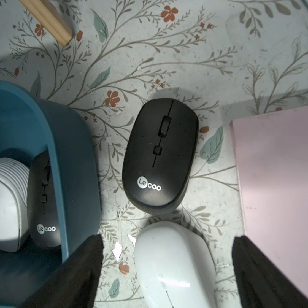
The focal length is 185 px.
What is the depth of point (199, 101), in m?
0.169
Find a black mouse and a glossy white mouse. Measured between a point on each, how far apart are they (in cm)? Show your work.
Black mouse: at (44, 201), depth ≈ 17.5 cm
Glossy white mouse: at (175, 266), depth ≈ 15.4 cm
Difference across the image ≈ 13.1 cm
Depth difference = 17.5 − 15.4 = 2.1 cm
Straight-line distance = √(difference across the image² + depth difference²) = √(13.1² + 2.1²) = 13.3 cm
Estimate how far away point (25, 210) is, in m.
0.195
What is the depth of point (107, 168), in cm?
19.3
